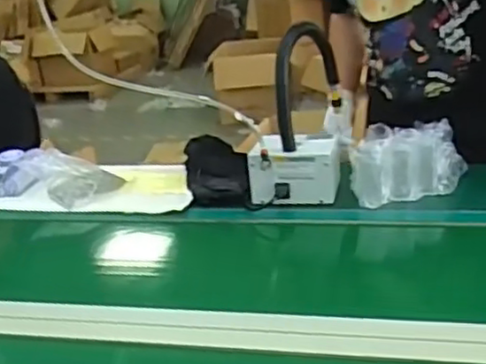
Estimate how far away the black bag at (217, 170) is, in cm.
140.7
